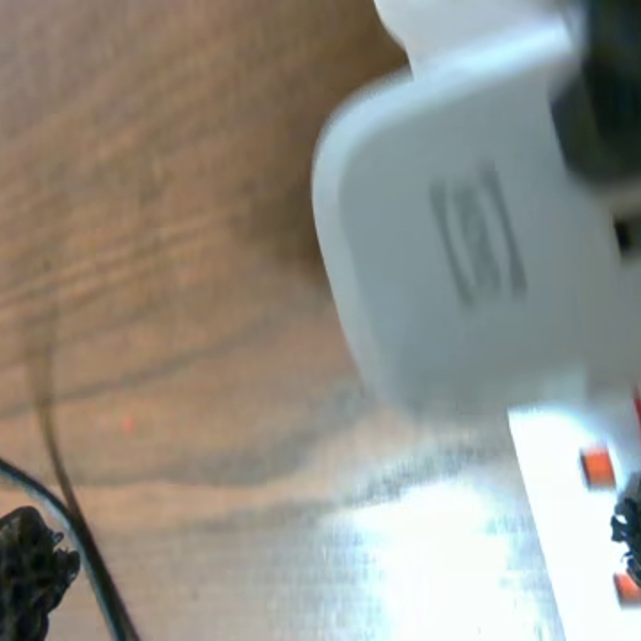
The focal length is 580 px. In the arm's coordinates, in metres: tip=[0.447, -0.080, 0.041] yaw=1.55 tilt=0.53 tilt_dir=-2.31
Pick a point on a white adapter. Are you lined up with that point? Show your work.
White adapter: at (524, 276)
Where the gripper would land: (401, 445)
Error right in the picture ≈ 0.031 m
Error up in the picture ≈ 0.042 m
Picture right, in the arm's axes = (cos(yaw), sin(yaw)) = (cos(1.55), sin(1.55)) = (0.021, 1.000)
Picture up, in the arm's axes = (-sin(yaw), cos(yaw)) = (-1.000, 0.021)
Move = error right × picture right + error up × picture up = 0.031 × (0.021, 1.000) + 0.042 × (-1.000, 0.021) = (-0.041, 0.032) m
Target = tip + move = (0.447, -0.080) + (-0.041, 0.032) = (0.406, -0.048) m
Length of the move = √((-0.041)² + 0.032²) = 0.052 m
Lined up (within 0.02 m)? 0.052 ≥ 0.02, so no
